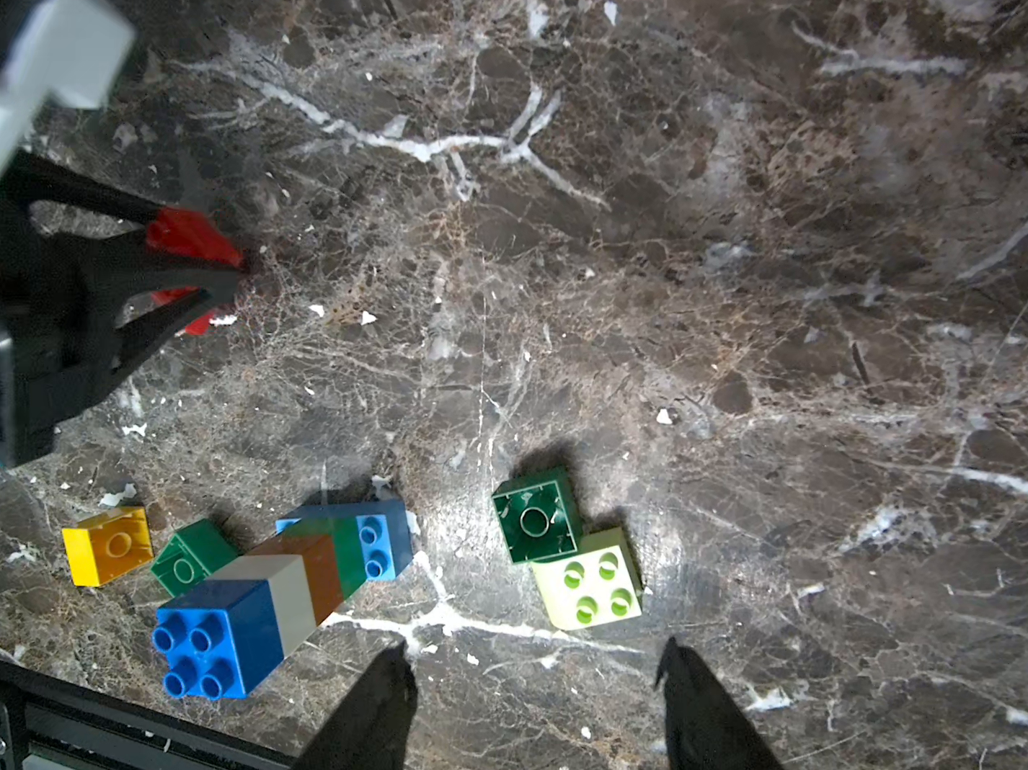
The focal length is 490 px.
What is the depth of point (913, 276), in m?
0.188
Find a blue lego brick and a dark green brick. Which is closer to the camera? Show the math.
Blue lego brick: pixel (217, 637), depth ~ 16.6 cm
Dark green brick: pixel (534, 502), depth ~ 21.6 cm
Compare the depths: 16.6 < 21.6
Closer to the camera: blue lego brick
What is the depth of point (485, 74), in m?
0.212
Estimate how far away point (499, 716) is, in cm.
26.0
